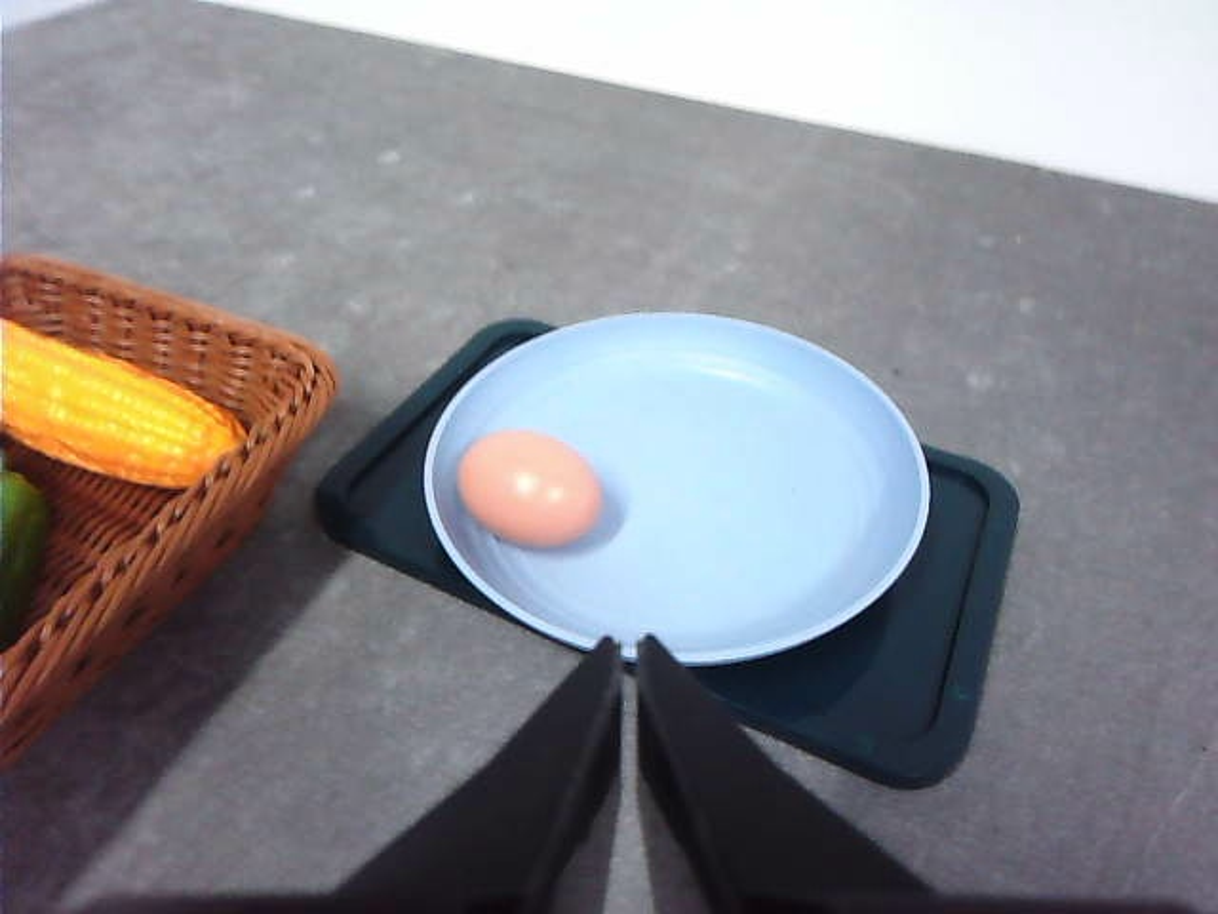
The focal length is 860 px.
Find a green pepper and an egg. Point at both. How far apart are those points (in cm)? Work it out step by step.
Green pepper: pixel (23, 505), depth ≈ 30.2 cm
Egg: pixel (526, 484), depth ≈ 31.4 cm
Difference across the image ≈ 17.4 cm
Depth difference = 31.4 - 30.2 = 1.2 cm
Distance = sqrt(difference across the image^2 + depth difference^2) = sqrt(17.4^2 + 1.2^2) = 17.4 cm
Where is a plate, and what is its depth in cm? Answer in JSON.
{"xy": [758, 467], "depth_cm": 37.2}
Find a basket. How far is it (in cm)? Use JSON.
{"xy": [134, 547], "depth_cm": 26.5}
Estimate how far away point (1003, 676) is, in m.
0.316
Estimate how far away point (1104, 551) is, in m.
0.362
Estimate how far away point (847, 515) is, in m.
0.350
